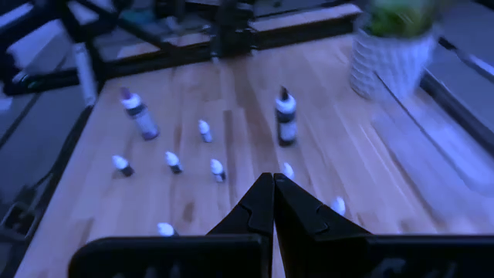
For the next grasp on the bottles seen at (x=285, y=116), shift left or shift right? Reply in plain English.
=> Right, as far as I can tell.
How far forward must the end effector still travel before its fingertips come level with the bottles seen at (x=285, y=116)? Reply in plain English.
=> 28.5 centimeters forward.
